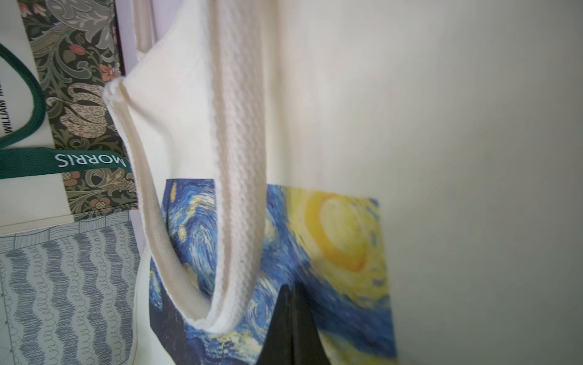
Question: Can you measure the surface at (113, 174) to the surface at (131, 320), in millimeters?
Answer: About 488mm apart.

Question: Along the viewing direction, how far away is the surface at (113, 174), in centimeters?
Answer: 35.1cm from the camera.

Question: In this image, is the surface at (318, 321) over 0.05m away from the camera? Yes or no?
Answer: Yes.

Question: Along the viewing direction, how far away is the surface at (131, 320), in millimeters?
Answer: 595mm from the camera.

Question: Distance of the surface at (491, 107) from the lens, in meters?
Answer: It's about 0.042m away.

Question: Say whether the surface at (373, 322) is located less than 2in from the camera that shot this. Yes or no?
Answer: No.

